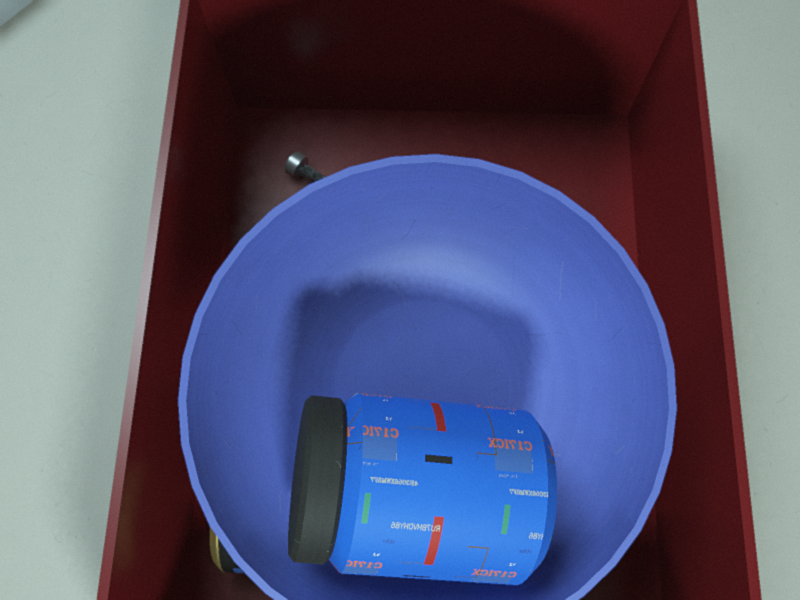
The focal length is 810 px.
From the lens, the bowl near (434,326) is about 36.6 centimetres away.
In this image, the depth of the jar near (421,489) is roughly 29.0 centimetres.
Compared with the surface at (695,451), the bolt near (301,168) is farther from the lens by 11.6 centimetres.
The z-distance from the camera to the surface at (344,242) is 35.0 centimetres.
Between the surface at (599,411) and the surface at (554,507), the greater distance from the camera belongs to the surface at (599,411).
The depth of the surface at (158,580) is 38.3 centimetres.
The z-distance from the camera to the surface at (228,423) is 33.9 centimetres.
